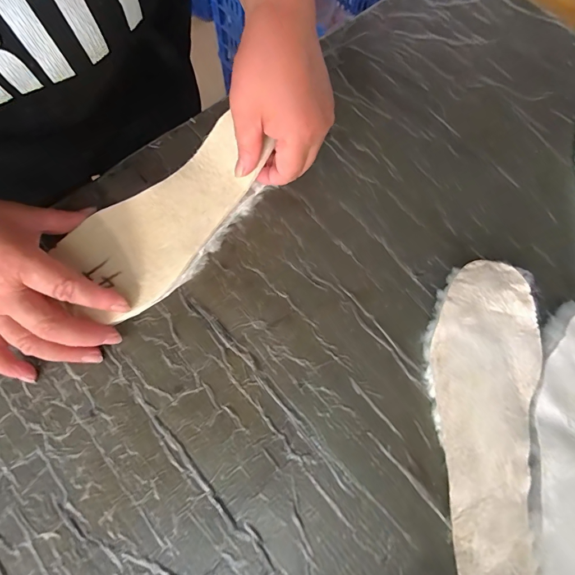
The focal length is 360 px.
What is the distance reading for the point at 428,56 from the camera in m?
0.40

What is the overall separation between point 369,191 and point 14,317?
306mm

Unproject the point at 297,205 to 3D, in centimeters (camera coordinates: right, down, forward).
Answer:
(1.0, -8.0, 34.1)

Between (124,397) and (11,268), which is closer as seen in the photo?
(11,268)

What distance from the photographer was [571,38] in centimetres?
40.8

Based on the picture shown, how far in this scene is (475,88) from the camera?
38.8cm

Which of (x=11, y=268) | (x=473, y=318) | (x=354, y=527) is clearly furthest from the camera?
(x=473, y=318)

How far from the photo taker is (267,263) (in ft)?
1.07

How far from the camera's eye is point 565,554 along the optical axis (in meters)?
0.26

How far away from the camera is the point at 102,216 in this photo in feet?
1.01

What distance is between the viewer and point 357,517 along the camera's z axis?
0.910 ft

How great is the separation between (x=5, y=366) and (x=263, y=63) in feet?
0.94

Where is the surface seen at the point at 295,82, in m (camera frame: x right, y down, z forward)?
(0.006, -0.145, 0.245)

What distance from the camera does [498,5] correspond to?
16.79 inches

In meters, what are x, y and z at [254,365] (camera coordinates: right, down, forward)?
(-0.026, 0.063, 0.304)

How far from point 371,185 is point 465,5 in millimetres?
294

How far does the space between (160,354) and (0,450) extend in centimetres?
12.4

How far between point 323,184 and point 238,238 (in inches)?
3.95

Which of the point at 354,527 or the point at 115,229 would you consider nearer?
the point at 354,527

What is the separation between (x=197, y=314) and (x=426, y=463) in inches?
8.70

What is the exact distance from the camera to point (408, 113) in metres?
0.38

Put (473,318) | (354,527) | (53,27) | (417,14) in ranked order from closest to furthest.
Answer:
(53,27) < (354,527) < (473,318) < (417,14)

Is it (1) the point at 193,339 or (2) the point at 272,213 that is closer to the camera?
(1) the point at 193,339
